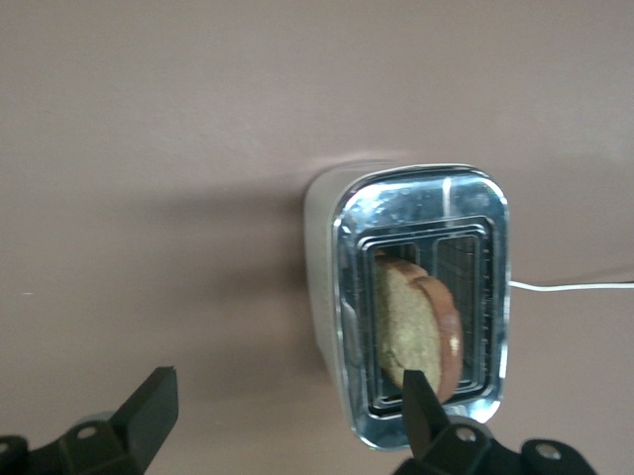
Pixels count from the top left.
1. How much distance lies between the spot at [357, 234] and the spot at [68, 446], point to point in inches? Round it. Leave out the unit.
9
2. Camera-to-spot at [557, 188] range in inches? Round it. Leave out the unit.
21
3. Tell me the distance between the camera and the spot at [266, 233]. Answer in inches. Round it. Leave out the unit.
18
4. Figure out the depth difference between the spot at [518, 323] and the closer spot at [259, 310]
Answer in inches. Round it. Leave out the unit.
3
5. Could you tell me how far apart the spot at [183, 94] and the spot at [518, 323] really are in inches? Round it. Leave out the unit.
21
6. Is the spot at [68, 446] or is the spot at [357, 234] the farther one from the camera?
spot at [357, 234]
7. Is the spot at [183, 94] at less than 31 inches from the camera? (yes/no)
Yes
